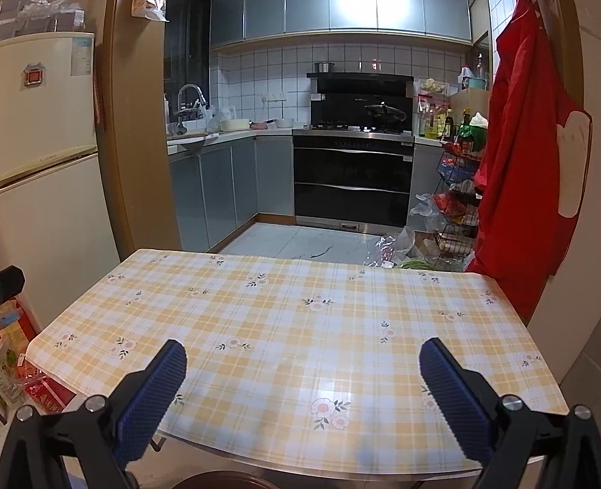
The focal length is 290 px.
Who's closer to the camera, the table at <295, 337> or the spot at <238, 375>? The spot at <238, 375>, I think.
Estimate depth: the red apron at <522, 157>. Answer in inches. 22.1 inches from the camera.
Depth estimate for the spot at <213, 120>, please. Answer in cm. Its depth is about 239.4 centimeters.
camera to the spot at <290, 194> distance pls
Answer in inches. It's about 92.3 inches away.
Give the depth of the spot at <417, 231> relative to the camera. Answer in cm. Somewhere near 174.4 centimeters.
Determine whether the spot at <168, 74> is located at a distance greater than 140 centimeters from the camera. Yes.
